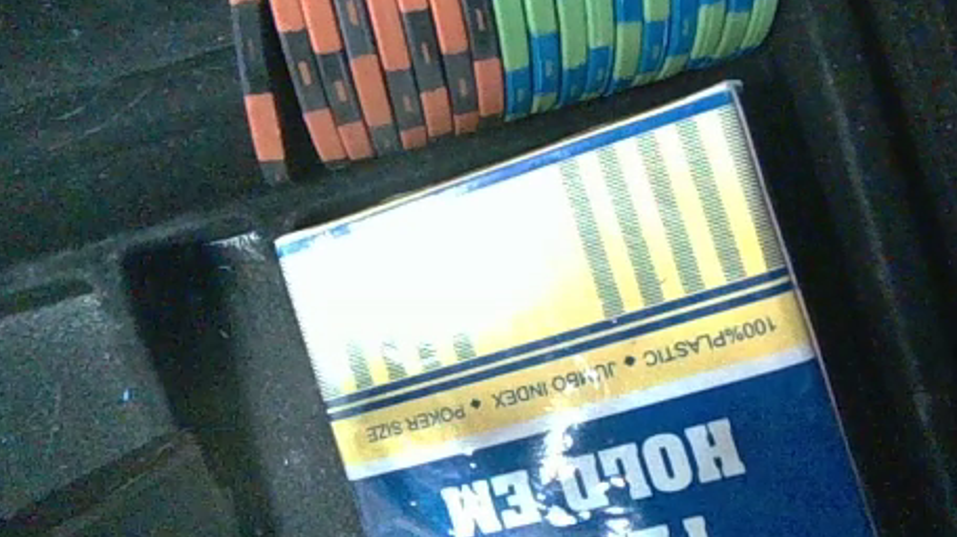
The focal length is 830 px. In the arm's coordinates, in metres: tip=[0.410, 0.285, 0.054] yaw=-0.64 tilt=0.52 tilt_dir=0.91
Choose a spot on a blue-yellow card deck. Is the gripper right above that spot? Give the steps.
Blue-yellow card deck: pixel (597, 441)
Where the gripper would land: (605, 467)
Gap right in the image ≈ -0.001 m
Gap up in the image ≈ 0.003 m
Image right, in the arm's axes = (cos(yaw), sin(yaw)) = (cos(-0.64), sin(-0.64)) = (0.802, -0.597)
Image up, in the arm's axes = (-sin(yaw), cos(yaw)) = (0.597, 0.802)
Move = gap right · image right + gap up · image up = -0.001 · (0.802, -0.597) + 0.003 · (0.597, 0.802) = (0.001, 0.003) m
New position = tip + move = (0.410, 0.285) + (0.001, 0.003) = (0.411, 0.288) m
Distance to move = √(0.001² + 0.003²) = 0.003 m
Lined up (within 0.02 m)? 0.003 < 0.02, so yes
